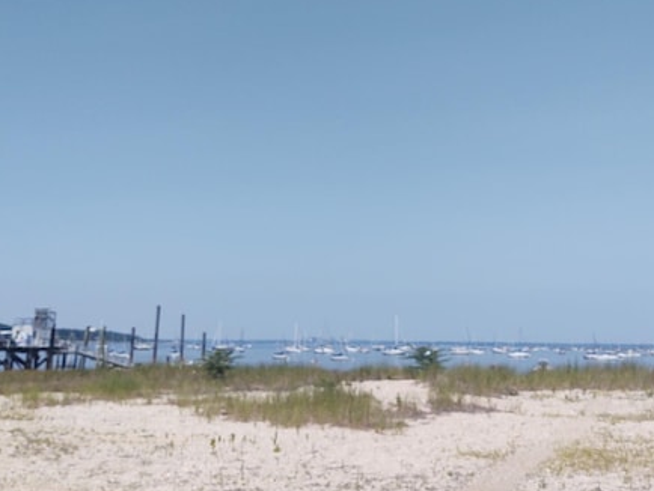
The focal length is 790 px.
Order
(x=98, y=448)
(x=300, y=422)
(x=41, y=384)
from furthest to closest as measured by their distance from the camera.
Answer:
(x=41, y=384) > (x=300, y=422) > (x=98, y=448)

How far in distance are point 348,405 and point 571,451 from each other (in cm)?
604

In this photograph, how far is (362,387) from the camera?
924 inches

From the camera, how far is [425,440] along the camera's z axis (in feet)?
49.3

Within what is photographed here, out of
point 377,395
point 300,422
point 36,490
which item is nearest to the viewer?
point 36,490

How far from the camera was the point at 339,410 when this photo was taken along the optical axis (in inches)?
697

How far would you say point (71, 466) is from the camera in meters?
12.3

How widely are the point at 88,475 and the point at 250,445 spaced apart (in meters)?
3.46

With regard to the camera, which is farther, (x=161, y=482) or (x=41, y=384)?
(x=41, y=384)

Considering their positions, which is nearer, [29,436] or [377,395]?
[29,436]

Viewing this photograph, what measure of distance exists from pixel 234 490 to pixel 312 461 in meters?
2.30

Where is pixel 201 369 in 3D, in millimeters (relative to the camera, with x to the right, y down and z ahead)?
(-4546, 4534, 29326)

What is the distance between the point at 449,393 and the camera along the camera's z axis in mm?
21485

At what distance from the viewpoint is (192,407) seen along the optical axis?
66.5 feet

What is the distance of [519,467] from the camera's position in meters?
12.2

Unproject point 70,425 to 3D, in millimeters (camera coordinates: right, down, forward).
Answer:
(-5326, 3755, 17006)

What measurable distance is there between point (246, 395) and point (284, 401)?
3497mm

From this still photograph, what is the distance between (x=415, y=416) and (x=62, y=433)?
7.57m

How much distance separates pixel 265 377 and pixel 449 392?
811 centimetres

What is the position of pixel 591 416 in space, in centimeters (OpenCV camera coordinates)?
(631, 409, 1858)

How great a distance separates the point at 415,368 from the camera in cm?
2874

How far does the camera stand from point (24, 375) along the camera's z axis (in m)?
31.2

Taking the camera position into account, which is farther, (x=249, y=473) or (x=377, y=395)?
(x=377, y=395)
